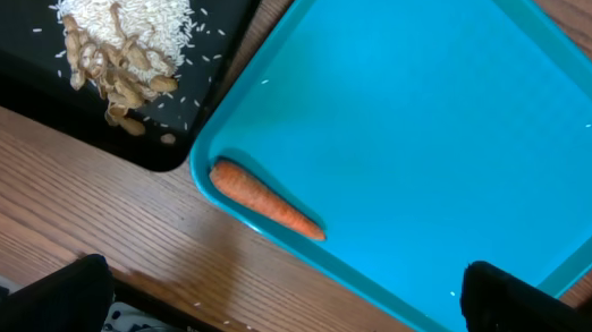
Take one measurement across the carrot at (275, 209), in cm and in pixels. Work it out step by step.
Real size ~ 12.5 cm
Endpoints: (213, 168), (320, 239)
Apparent size = sqrt((320 - 213)**2 + (239 - 168)**2) = 128 px
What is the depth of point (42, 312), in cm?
7.0
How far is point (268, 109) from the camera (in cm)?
32.7
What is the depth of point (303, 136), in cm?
33.7
